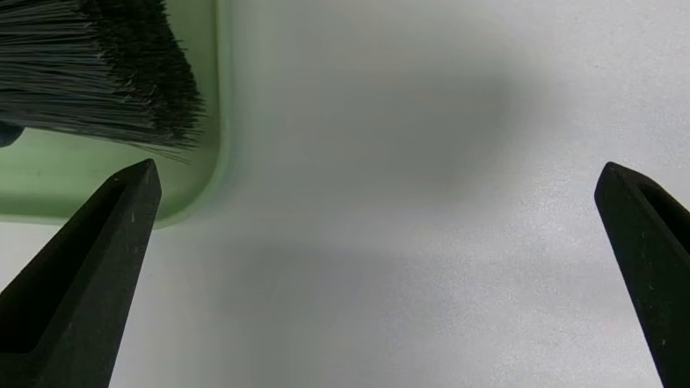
### camera to the spot at pixel <333, 177> distance pls
[a] 20 centimeters
[b] 9 centimeters
[a]

### In three-dimensional space, how far apart are the spot at pixel <357, 13> and the spot at pixel <483, 302>?
[a] 3 centimeters
[b] 11 centimeters
[c] 2 centimeters
[d] 6 centimeters
[b]

### Less than 44 centimeters between the lens and the spot at pixel <483, 302>?
[a] No
[b] Yes
[b]

### distance camera the spot at pixel <357, 13>
[a] 27 centimeters
[b] 18 centimeters
[b]

### The spot at pixel <483, 303> is how far from the camera?
[a] 9 centimeters
[b] 20 centimeters
[b]

### Estimate the camera's range to the spot at pixel <567, 370>.
[a] 108 centimeters
[b] 35 centimeters
[c] 61 centimeters
[d] 20 centimeters
[d]

### Taking depth into account, what's the distance between the spot at pixel <567, 370> and the spot at pixel <333, 177>?
[a] 10 centimeters
[b] 16 centimeters
[a]

